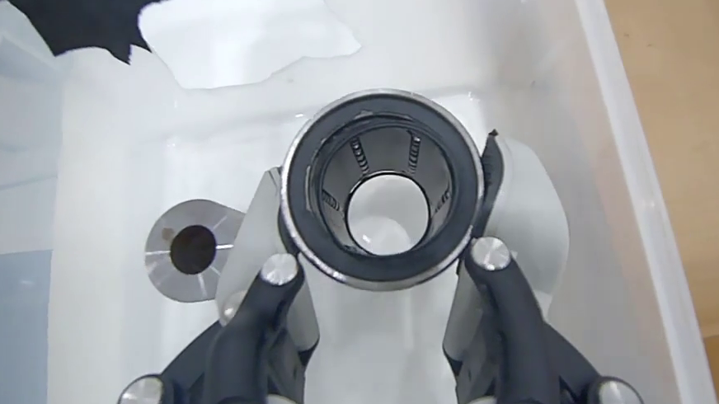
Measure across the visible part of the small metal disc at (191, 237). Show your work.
Actual span ≈ 3.7 cm
Endpoints: (169, 297), (205, 200)
Span in the image = √((205 - 169)² + (297 - 200)²) = 103 px
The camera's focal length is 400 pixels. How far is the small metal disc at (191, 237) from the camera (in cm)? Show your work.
Depth = focal length × actual span / span in the image = 400 × 3.7 / 103 = 14.4 cm
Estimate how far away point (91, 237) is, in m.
0.196
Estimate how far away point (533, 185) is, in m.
0.101
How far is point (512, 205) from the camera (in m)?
0.098
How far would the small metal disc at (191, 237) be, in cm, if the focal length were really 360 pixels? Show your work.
Depth = focal length × actual span / span in the image = 360 × 3.7 / 103 = 12.9 cm
